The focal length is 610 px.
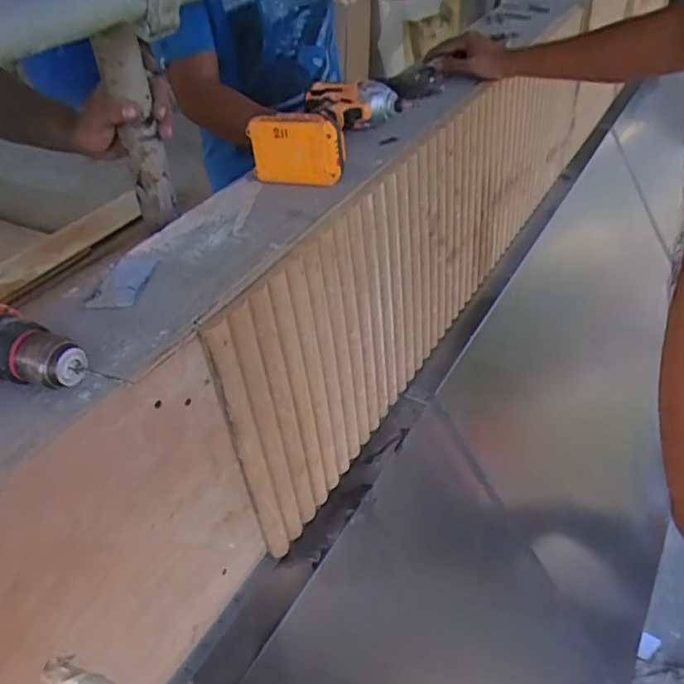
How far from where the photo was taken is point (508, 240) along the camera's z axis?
1268 millimetres

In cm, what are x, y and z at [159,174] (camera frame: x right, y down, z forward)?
(-22.4, -20.5, 74.6)

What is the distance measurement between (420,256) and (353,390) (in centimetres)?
21.7

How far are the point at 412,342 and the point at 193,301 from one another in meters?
0.466

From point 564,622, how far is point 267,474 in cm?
106.2

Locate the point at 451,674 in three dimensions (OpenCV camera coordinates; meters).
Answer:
(0.240, 0.727, 1.331)

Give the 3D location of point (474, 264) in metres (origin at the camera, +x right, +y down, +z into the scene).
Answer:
(0.248, -0.144, 1.134)

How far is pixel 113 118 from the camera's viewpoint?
68.8 centimetres

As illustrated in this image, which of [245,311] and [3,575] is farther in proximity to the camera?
[245,311]

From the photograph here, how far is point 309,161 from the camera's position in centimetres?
71.2

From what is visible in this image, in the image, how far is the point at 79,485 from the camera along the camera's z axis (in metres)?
0.476

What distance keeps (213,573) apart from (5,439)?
0.308m

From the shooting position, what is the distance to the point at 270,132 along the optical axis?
714 mm

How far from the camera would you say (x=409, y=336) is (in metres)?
0.951

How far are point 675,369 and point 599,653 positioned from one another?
1307 millimetres

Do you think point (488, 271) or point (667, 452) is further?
point (488, 271)

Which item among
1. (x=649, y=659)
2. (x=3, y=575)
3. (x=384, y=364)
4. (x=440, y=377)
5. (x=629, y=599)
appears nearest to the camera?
(x=3, y=575)

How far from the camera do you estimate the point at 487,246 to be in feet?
3.829

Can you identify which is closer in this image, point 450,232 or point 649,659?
point 450,232

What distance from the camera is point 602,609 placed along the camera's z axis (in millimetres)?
1451

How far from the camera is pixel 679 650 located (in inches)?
53.43

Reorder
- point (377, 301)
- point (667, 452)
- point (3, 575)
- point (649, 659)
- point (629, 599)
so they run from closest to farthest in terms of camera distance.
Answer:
1. point (667, 452)
2. point (3, 575)
3. point (377, 301)
4. point (649, 659)
5. point (629, 599)

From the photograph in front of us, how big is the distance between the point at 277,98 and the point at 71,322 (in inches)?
33.27
